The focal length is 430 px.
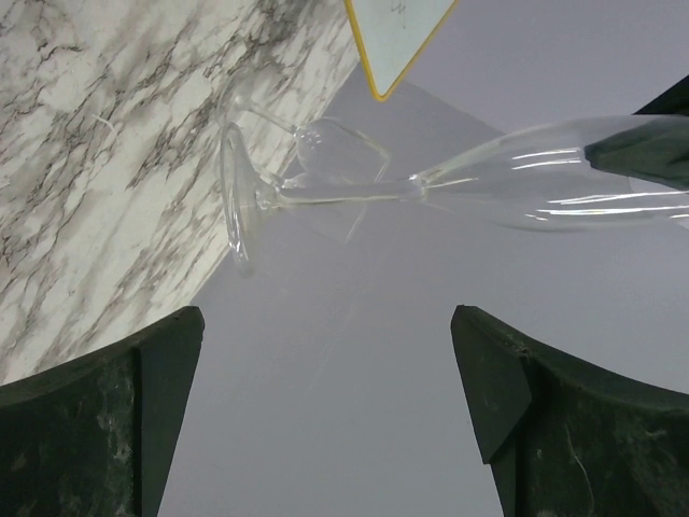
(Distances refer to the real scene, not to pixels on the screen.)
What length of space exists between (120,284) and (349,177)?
48.0 centimetres

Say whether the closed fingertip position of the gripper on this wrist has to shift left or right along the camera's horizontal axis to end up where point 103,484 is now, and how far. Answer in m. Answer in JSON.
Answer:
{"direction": "left", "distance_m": 0.043}

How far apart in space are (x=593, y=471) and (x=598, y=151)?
0.20 meters

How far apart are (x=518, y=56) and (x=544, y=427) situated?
798mm

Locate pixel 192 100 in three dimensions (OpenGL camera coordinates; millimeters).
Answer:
(-140, 145, -383)

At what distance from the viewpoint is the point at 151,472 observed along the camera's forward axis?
10.7 cm

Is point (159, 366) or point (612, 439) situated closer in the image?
point (612, 439)

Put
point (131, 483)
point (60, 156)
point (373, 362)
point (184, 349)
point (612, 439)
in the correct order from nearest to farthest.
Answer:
point (612, 439) < point (131, 483) < point (184, 349) < point (60, 156) < point (373, 362)

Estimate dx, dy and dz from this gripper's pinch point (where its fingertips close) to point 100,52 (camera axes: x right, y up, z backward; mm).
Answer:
(-147, 149, -114)

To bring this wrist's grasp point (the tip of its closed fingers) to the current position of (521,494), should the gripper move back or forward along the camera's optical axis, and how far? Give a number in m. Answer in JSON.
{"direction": "back", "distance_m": 0.055}

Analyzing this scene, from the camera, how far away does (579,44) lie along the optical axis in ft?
2.18

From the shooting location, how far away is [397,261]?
0.77 meters

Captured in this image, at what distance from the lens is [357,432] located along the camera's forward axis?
673mm

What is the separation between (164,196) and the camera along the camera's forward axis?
0.43 m

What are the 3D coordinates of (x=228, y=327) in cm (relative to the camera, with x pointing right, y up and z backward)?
(-19.4, -11.1, -69.6)

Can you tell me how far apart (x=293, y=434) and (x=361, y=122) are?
0.59m

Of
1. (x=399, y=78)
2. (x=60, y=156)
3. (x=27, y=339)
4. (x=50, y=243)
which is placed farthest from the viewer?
(x=399, y=78)

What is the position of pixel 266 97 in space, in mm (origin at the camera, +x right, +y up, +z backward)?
(-100, 204, -528)

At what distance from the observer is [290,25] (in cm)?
48.3

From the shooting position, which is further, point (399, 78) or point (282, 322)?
point (282, 322)

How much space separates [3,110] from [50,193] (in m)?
0.07

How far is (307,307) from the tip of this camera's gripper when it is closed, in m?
0.58

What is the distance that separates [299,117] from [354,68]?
0.910 feet

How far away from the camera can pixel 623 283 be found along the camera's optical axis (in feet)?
2.69

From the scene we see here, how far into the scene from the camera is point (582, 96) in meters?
0.73

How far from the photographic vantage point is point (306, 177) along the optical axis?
79.8 cm

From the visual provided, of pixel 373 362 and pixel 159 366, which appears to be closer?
pixel 159 366
